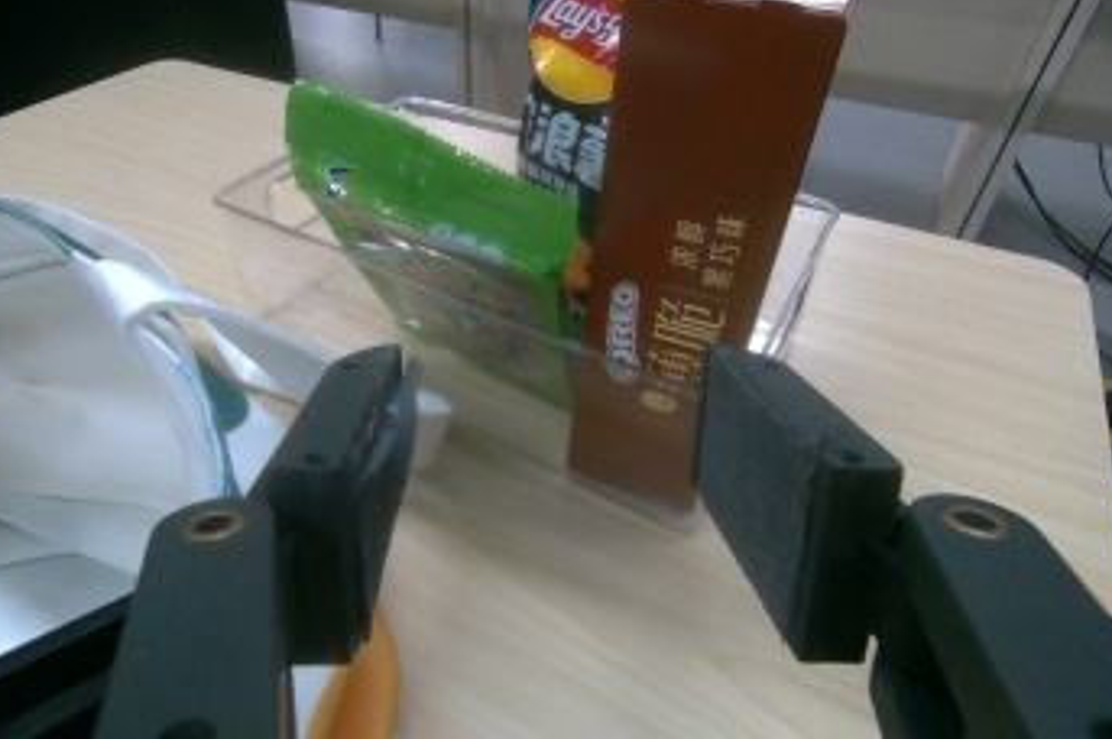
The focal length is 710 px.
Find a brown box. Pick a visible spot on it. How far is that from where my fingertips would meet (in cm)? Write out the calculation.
Where the fingertips would meet: pixel (545, 406), depth ≈ 11.2 cm
Brown box: pixel (701, 205), depth ≈ 19.7 cm
Ahead = object depth - fingertip depth = 19.7 - 11.2 = 8.5 cm
Right of the fingertips ≈ 5.1 cm
Down from the fingertips ≈ -5.0 cm
Distance = √(ahead² + right² + down²) = √(8.5² + 5.1² + (-5.0)²) = 11.1 cm
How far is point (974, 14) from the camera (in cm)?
126.0
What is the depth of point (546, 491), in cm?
29.8
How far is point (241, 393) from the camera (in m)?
0.312
